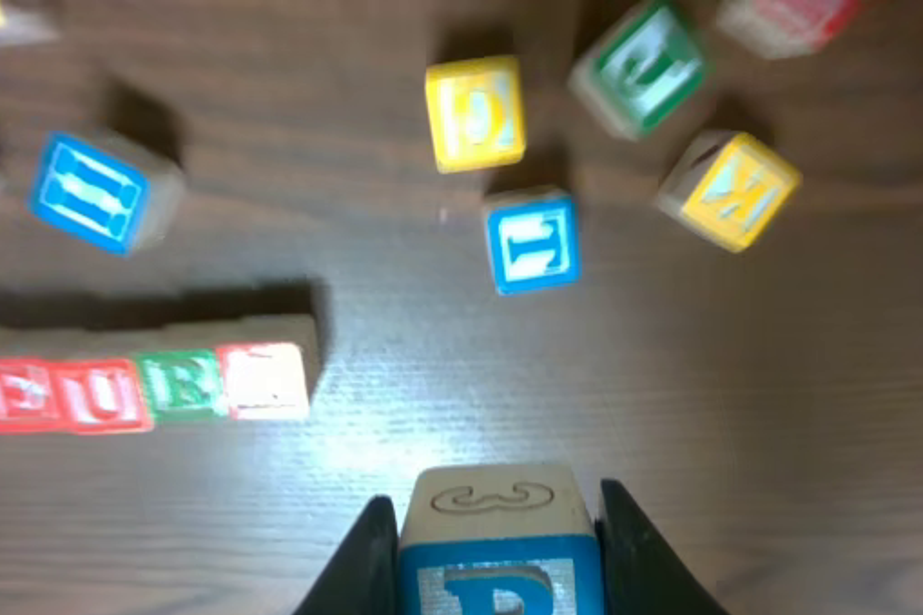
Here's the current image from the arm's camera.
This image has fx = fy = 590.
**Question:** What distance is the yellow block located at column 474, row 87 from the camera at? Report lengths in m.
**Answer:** The yellow block located at column 474, row 87 sits about 0.190m away.

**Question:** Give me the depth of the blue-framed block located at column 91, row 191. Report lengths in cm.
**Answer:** I'd estimate 19.3cm.

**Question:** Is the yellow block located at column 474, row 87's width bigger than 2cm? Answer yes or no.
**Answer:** yes

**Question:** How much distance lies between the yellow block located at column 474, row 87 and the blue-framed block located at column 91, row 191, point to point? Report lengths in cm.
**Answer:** I'd say 13.1cm.

